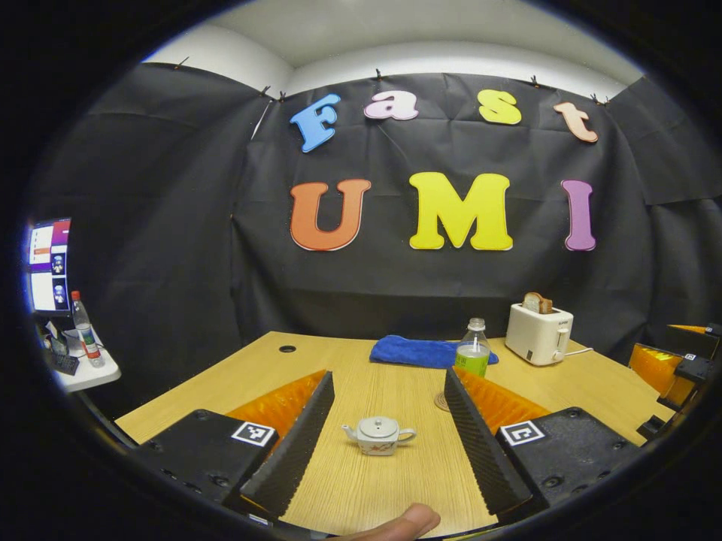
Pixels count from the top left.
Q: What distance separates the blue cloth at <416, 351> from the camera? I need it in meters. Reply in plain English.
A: From the lens, the blue cloth at <416, 351> is about 0.610 m away.
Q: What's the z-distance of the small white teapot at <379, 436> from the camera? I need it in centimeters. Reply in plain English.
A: The estimated depth of the small white teapot at <379, 436> from the camera is 24.0 cm.
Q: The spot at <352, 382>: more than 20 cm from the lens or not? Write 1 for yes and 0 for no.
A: 1
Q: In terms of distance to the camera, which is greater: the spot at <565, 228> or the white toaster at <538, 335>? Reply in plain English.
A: Of the spot at <565, 228> and the white toaster at <538, 335>, the one with the larger depth is the spot at <565, 228>.
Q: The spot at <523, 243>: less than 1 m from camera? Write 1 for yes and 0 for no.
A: 1
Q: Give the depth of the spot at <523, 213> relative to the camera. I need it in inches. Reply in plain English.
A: The distance from the camera to the spot at <523, 213> is 25.4 in.
